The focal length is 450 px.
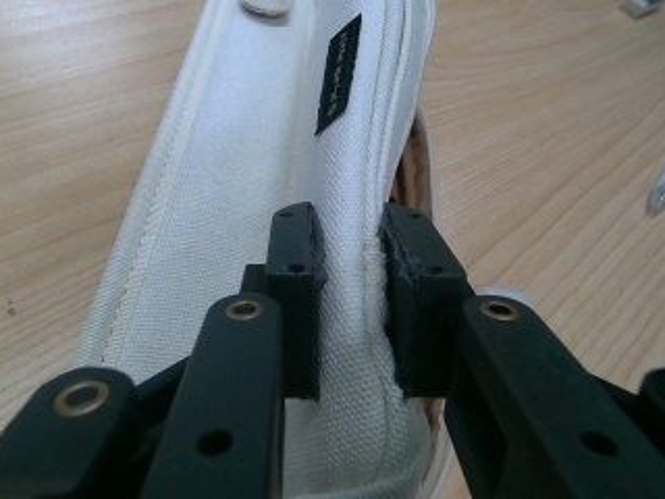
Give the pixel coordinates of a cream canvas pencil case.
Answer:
[294,134]

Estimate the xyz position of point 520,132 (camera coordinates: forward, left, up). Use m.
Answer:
(0.253, -0.104, 0.065)

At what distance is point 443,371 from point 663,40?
40.4 centimetres

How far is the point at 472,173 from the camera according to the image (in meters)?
0.226

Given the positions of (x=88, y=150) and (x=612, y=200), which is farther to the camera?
(x=612, y=200)

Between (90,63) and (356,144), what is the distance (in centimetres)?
15.3

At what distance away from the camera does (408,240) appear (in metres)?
0.096

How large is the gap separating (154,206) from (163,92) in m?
0.064

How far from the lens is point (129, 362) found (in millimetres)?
136

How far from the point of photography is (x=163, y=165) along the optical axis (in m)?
0.182

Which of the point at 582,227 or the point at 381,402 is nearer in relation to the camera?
the point at 381,402

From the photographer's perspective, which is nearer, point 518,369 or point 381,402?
point 518,369

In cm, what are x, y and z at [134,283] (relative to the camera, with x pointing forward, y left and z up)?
(15.4, 6.9, -1.2)

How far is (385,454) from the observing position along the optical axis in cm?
8.6

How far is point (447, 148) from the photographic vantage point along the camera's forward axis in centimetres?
23.1

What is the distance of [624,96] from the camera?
0.982 feet

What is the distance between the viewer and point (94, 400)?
5.9cm

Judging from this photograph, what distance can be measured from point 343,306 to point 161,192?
111mm
